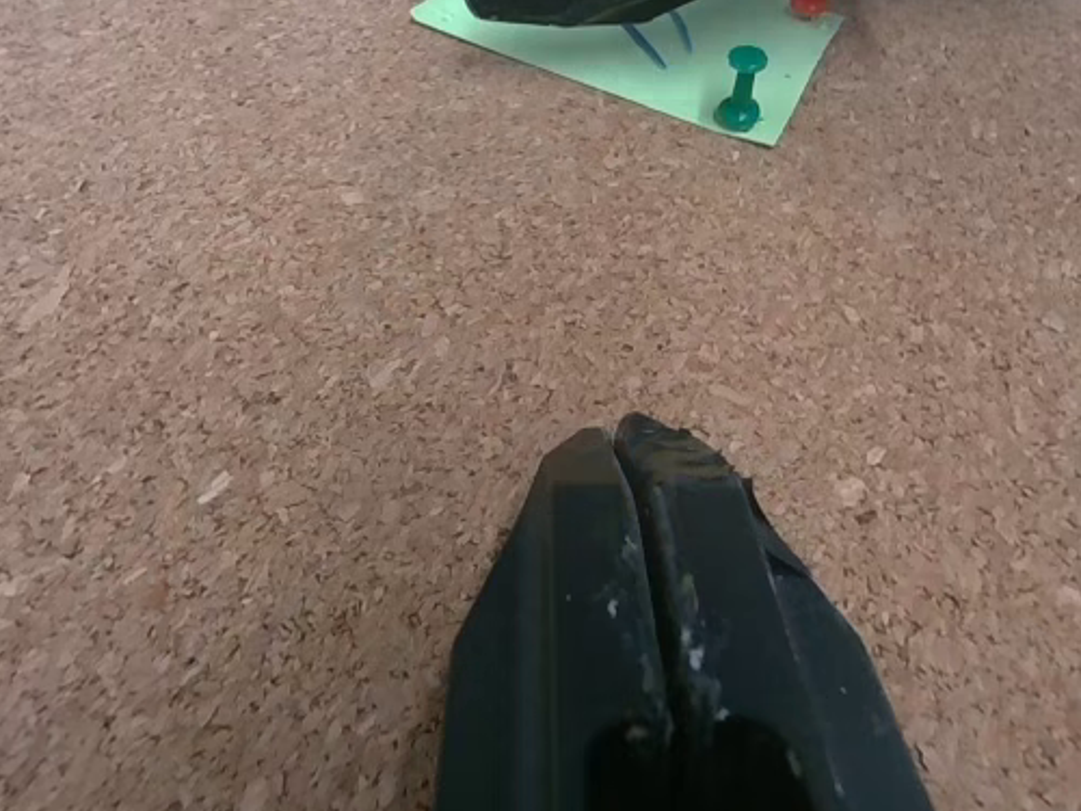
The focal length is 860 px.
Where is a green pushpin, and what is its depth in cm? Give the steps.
Position in the image: (738, 111)
Endpoints: (732, 131), (754, 45)
Span in pixels = √((754 − 732)² + (131 − 45)²) = 89 px
Physical span ≈ 1.5 cm
Distance = focal length × physical span / span in pixels = 860 × 1.5 / 89 = 14.5 cm
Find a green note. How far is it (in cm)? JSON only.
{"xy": [595, 57], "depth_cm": 16.2}
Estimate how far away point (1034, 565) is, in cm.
10.1
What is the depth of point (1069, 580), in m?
0.100
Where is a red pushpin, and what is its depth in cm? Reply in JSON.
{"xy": [811, 3], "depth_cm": 17.2}
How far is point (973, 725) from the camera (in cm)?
8.9
